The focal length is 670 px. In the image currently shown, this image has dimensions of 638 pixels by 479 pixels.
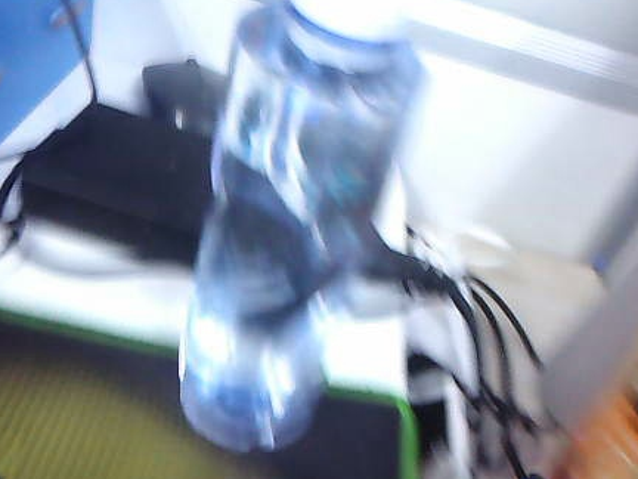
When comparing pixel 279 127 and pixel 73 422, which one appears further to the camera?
pixel 73 422

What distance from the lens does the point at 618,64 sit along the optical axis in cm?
42.4

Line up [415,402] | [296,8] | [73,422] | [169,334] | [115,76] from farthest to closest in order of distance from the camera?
[115,76] → [415,402] → [169,334] → [73,422] → [296,8]

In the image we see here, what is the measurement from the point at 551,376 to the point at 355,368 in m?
0.140

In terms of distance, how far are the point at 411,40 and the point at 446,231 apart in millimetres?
145

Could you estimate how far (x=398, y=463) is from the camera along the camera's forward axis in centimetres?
27.3

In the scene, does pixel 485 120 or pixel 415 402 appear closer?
pixel 415 402

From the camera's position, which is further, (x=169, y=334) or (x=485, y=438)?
(x=485, y=438)

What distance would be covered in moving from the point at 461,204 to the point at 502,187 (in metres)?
0.032

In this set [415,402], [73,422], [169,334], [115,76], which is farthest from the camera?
[115,76]

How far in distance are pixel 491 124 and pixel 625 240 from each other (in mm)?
136

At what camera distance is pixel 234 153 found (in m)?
0.195

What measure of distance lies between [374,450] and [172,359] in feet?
0.300

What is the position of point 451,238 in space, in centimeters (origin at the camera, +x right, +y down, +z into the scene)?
(9.7, -0.1, 49.3)

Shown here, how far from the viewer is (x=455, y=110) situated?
1.473 ft

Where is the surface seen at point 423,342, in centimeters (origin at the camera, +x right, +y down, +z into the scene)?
(5.7, 5.6, 36.7)

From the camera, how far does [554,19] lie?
0.421 meters

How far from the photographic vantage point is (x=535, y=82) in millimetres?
429

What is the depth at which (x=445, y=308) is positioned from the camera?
40.0 cm

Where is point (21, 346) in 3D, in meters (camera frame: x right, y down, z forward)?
(-0.118, 0.042, 0.272)

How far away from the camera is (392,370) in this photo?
31.0cm

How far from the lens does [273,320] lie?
0.222m

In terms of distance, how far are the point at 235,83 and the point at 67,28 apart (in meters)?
0.261
